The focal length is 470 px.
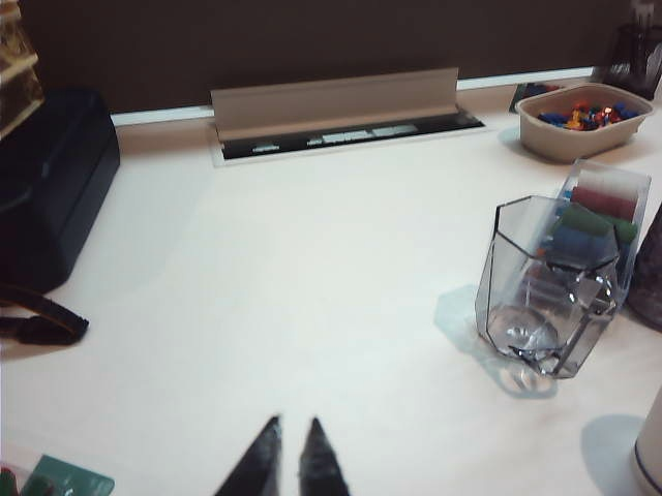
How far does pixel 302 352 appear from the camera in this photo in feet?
1.164

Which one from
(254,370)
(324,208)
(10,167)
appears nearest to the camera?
(254,370)

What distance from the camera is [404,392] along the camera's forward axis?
32.9 centimetres

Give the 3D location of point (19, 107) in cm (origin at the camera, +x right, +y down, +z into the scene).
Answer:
(-31.2, -13.8, 45.7)

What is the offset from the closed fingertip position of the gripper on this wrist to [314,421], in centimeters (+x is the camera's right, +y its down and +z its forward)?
(-0.7, 7.6, 21.5)

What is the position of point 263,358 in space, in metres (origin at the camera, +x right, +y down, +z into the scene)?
(-0.057, 0.081, 0.351)

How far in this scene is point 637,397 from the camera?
1.074 feet

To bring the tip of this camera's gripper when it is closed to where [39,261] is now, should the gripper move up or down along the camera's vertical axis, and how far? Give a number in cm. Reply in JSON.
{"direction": "up", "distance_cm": 2.7}

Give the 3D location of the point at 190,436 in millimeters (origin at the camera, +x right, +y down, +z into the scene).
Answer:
(-95, 120, 302)

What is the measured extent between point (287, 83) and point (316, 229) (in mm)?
312

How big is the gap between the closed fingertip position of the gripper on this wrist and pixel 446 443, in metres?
0.235

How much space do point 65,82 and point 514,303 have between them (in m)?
0.615

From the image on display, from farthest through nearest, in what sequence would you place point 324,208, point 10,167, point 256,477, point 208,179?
point 208,179, point 324,208, point 10,167, point 256,477

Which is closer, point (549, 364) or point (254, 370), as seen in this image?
point (549, 364)

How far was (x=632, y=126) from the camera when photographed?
0.600 meters

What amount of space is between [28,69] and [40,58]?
15.1 centimetres

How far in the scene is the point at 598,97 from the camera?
67.5cm

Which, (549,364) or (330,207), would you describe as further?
(330,207)

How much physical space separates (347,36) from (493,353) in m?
0.507

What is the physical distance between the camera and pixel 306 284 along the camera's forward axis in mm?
414

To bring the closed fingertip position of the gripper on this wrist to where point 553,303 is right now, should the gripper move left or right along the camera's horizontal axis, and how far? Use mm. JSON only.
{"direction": "right", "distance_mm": 140}

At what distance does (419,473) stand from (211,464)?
126mm

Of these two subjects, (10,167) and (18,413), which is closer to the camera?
(18,413)

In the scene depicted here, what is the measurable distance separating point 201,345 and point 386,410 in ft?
0.486

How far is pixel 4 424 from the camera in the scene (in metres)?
0.307

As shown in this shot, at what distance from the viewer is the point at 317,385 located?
332 millimetres

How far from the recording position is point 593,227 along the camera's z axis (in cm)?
32.0
